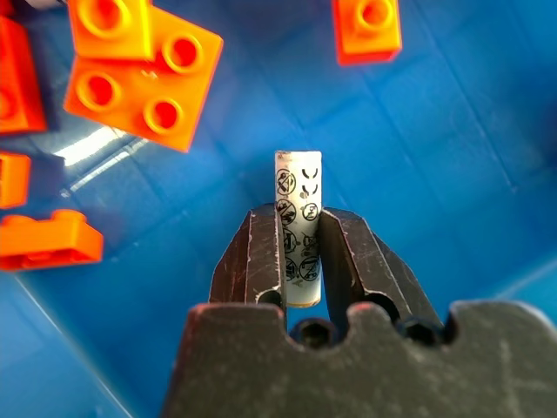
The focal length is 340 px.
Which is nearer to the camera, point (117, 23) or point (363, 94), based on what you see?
point (117, 23)

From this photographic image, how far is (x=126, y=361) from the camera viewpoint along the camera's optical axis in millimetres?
117

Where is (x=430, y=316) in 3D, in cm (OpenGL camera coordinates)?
(2.9, -2.0, -6.4)

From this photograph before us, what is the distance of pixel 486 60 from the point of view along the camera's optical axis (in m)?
0.117

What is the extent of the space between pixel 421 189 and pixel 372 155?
0.022 m

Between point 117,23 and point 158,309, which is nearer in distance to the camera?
point 117,23

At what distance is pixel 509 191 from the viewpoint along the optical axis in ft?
0.402

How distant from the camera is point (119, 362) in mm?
117

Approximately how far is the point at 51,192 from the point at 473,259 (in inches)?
5.78

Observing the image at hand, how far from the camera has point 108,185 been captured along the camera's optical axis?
11.2cm

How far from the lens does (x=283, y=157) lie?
0.322 feet

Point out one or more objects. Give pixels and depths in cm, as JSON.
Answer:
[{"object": "batteries", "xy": [298, 196], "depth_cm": 10.0}]

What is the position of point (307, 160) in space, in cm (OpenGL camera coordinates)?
(1.0, 1.4, -9.8)

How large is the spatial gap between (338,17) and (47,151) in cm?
9.7

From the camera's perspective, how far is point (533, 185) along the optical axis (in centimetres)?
12.3

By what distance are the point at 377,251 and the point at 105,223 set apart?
8.7cm

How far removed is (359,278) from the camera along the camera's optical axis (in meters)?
0.069

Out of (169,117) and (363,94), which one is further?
(363,94)
